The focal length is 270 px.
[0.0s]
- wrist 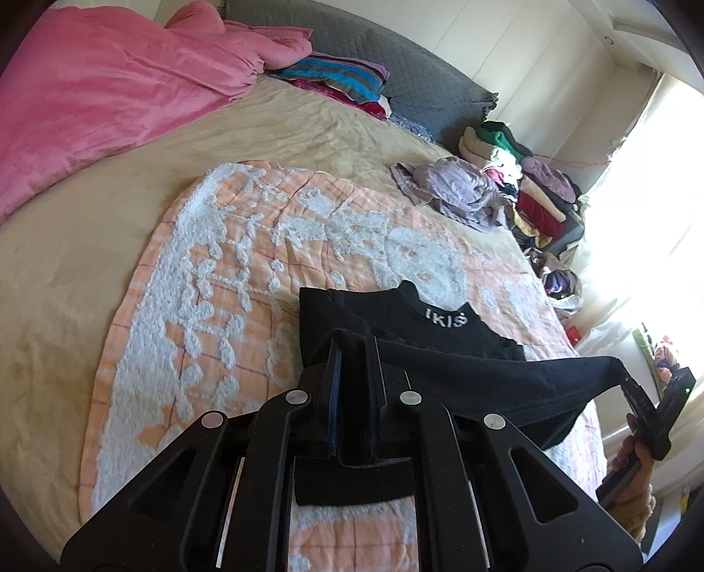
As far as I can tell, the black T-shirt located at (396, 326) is 12.6 inches from the camera.
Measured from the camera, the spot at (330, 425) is 2.7 inches away.
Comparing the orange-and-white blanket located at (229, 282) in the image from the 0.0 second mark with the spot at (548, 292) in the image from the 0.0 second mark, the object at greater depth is the spot at (548, 292) in the image from the 0.0 second mark.
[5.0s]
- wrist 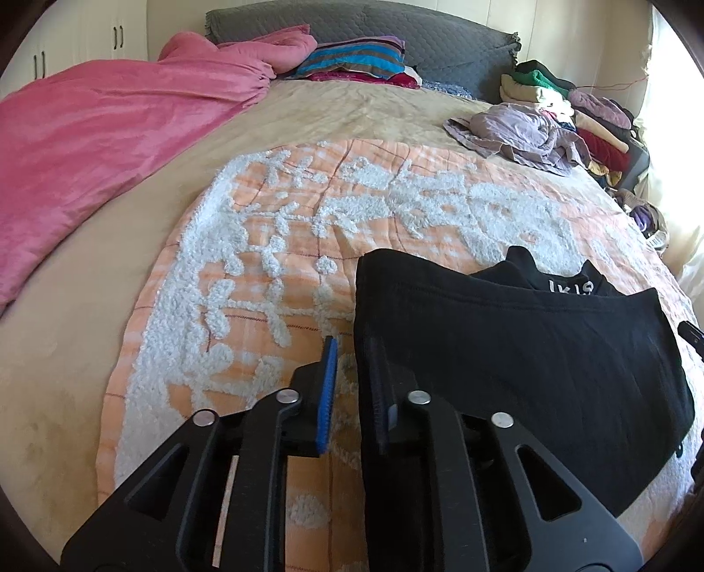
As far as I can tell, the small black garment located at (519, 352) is 5.8 inches from the camera.
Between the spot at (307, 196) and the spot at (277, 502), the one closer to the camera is the spot at (277, 502).
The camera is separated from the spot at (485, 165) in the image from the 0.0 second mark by 57.4 inches.
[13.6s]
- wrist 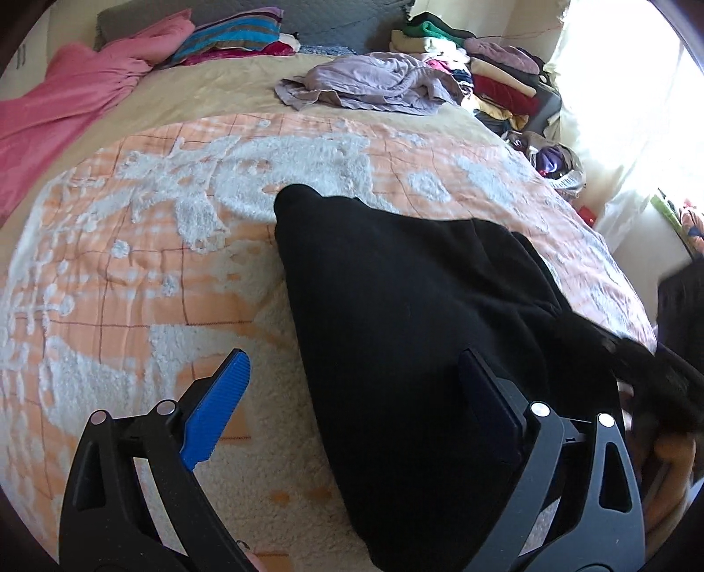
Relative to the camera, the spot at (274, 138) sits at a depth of 13.1 inches.
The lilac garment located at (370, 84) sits 20.5 inches from the camera.
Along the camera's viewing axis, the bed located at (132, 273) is 6.7 inches out.
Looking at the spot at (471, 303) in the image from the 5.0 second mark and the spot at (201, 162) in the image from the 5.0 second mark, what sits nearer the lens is the spot at (471, 303) in the image from the 5.0 second mark.
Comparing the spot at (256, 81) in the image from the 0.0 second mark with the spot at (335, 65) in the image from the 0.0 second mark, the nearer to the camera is the spot at (256, 81) in the image from the 0.0 second mark.
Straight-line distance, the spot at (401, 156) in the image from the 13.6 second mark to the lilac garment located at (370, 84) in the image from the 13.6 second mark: 13.1 inches.
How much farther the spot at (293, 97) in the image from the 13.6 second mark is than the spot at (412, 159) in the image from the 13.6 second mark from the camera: 4.4 inches.
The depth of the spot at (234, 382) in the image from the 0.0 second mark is 8.1 inches.
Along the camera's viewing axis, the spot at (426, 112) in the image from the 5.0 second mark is 28.3 inches out.
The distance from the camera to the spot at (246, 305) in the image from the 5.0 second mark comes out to 7.1 inches.
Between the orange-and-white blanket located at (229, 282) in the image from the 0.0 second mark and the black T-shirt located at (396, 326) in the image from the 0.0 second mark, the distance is 7.8 inches.
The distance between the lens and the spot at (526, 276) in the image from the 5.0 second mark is 7.9 inches.
